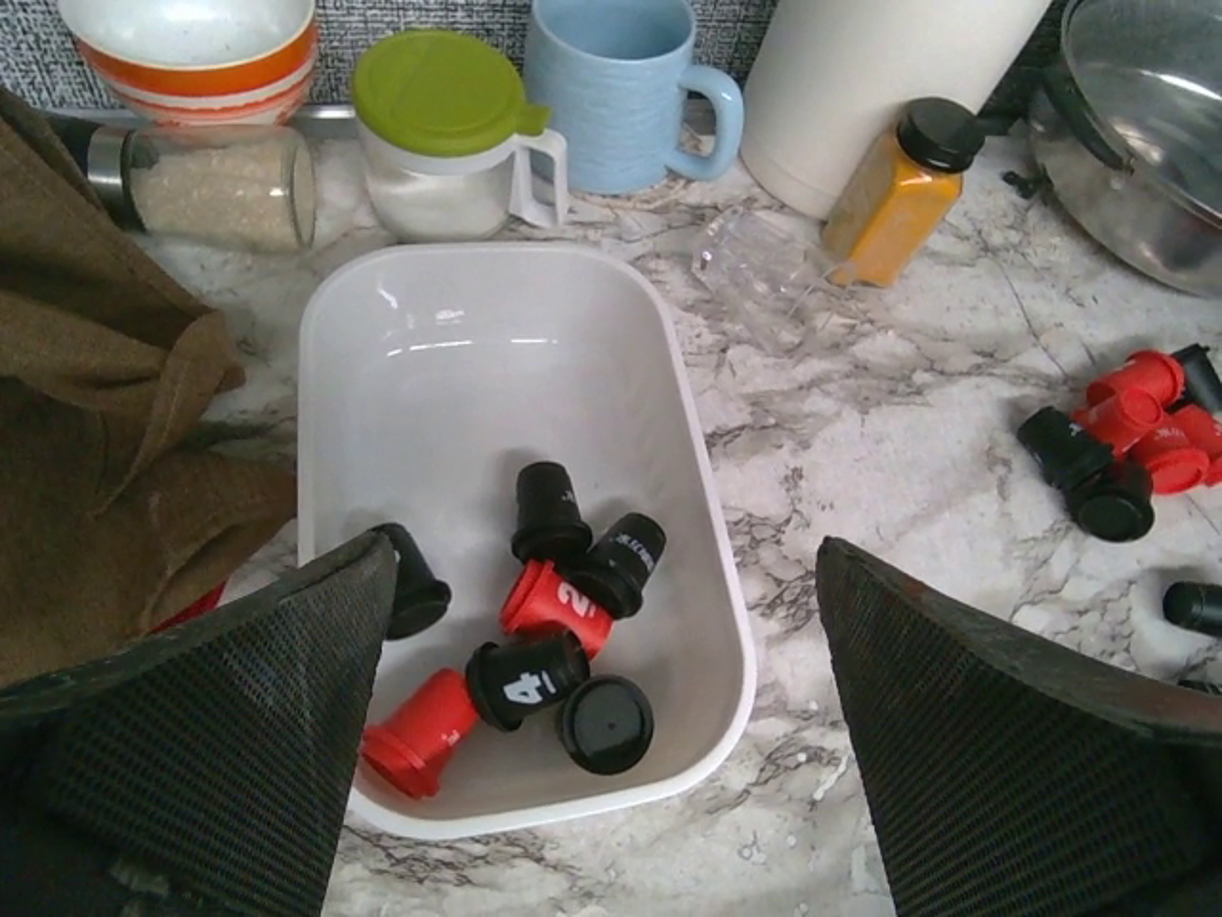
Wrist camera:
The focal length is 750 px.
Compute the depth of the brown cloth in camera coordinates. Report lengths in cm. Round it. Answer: 30 centimetres
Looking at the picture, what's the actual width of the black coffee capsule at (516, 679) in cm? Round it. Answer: 3 centimetres
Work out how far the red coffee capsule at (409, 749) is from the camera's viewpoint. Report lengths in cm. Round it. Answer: 27 centimetres
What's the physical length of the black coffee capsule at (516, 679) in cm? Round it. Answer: 5 centimetres
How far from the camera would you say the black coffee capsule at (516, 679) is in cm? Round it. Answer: 29 centimetres
